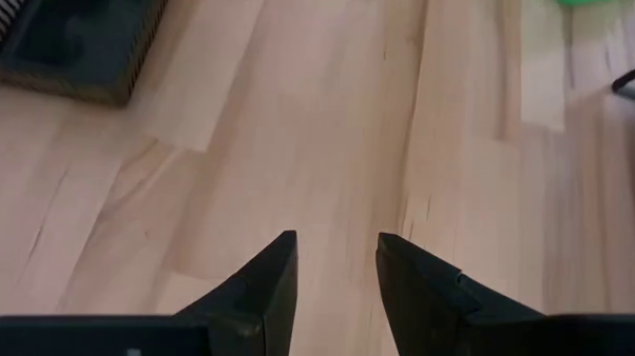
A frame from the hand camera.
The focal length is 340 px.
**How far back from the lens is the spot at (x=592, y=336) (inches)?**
1.4 inches

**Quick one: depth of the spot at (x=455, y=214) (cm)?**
24.5 centimeters

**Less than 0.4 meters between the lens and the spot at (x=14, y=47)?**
yes

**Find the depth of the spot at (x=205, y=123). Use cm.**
23.3 centimeters

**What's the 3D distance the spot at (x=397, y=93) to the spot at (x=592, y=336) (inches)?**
9.9 inches

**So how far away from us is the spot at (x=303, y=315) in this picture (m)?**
0.203 meters

